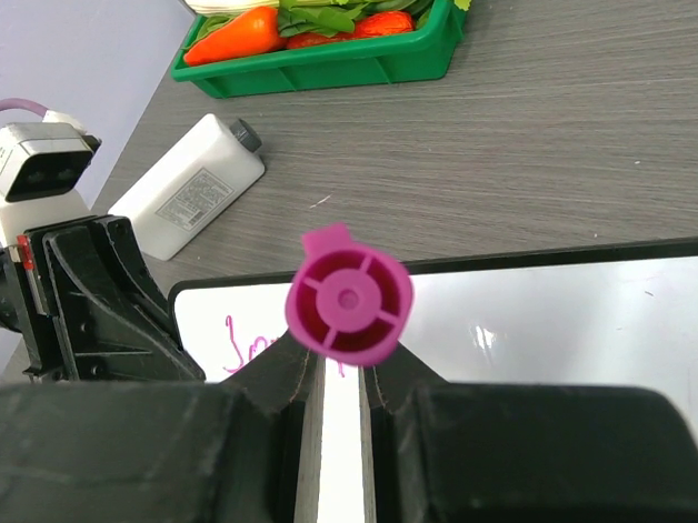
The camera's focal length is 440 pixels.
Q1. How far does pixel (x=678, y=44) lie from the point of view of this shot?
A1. approx. 30.1 cm

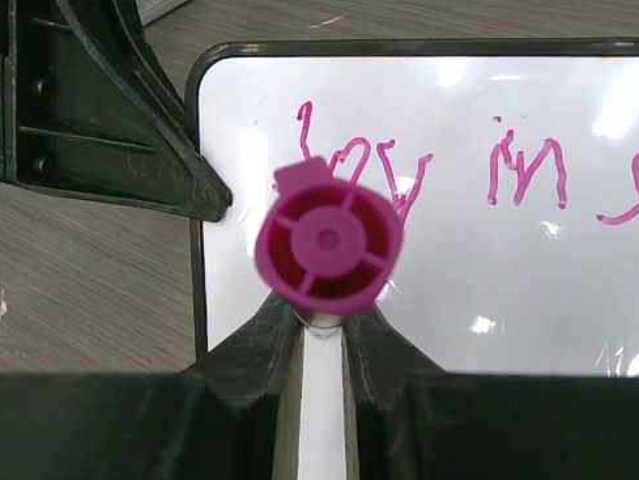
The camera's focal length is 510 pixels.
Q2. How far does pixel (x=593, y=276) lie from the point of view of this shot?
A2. approx. 16.5 cm

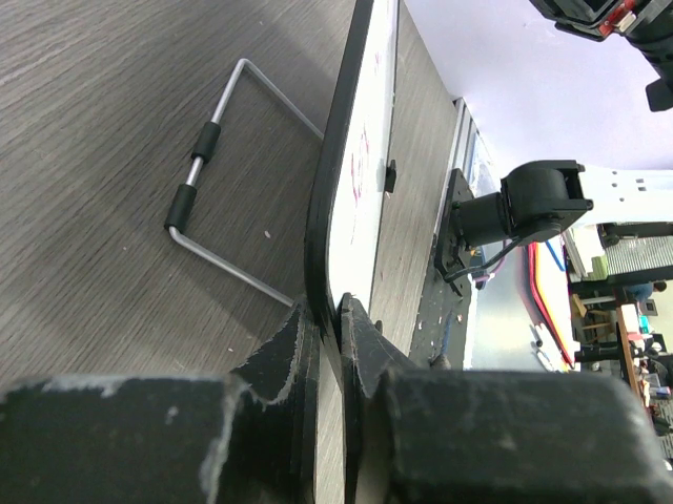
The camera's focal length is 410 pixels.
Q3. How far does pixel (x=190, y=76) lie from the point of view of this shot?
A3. approx. 25.1 cm

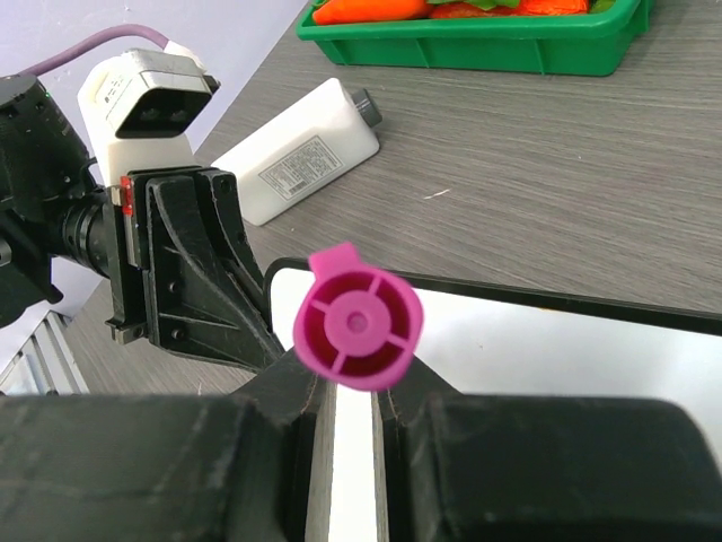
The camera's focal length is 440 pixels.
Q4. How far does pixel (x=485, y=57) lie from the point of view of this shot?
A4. approx. 39.0 cm

